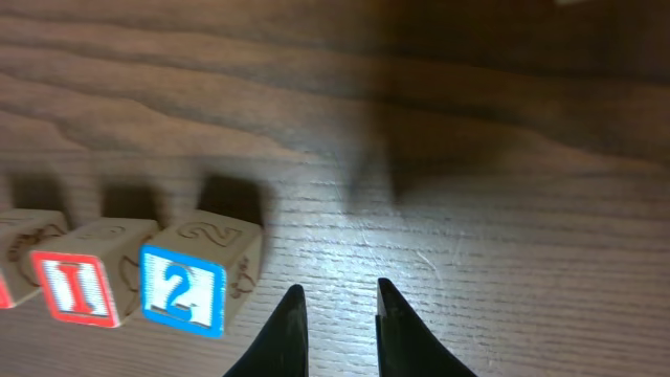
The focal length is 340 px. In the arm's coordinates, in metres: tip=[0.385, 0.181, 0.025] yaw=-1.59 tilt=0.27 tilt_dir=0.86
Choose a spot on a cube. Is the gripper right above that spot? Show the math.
Cube: pixel (28, 225)
Going straight down, the gripper lands at: (350, 257)
Gap right in the image ≈ -0.129 m
Gap up in the image ≈ 0.007 m
Image right, in the arm's axes = (cos(yaw), sin(yaw)) = (cos(-1.59), sin(-1.59)) = (-0.019, -1.000)
Image up, in the arm's axes = (-sin(yaw), cos(yaw)) = (1.000, -0.019)
Move = gap right × image right + gap up × image up = -0.129 × (-0.019, -1.000) + 0.007 × (1.000, -0.019) = (0.009, 0.129) m
Target = tip + move = (0.385, 0.181) + (0.009, 0.129) = (0.394, 0.310) m
Distance to move = √(0.009² + 0.129²) = 0.129 m
Lined up (within 0.02 m)? 0.129 ≥ 0.02, so no
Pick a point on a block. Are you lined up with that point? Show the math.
Block: pixel (201, 257)
Going straight down, the gripper lands at: (350, 257)
Gap right in the image ≈ -0.042 m
Gap up in the image ≈ 0.010 m
Image right, in the arm's axes = (cos(yaw), sin(yaw)) = (cos(-1.59), sin(-1.59)) = (-0.019, -1.000)
Image up, in the arm's axes = (-sin(yaw), cos(yaw)) = (1.000, -0.019)
Move = gap right × image right + gap up × image up = -0.042 × (-0.019, -1.000) + 0.010 × (1.000, -0.019) = (0.011, 0.042) m
Target = tip + move = (0.385, 0.181) + (0.011, 0.042) = (0.396, 0.223) m
Distance to move = √(0.011² + 0.042²) = 0.043 m
Lined up (within 0.02 m)? 0.043 ≥ 0.02, so no
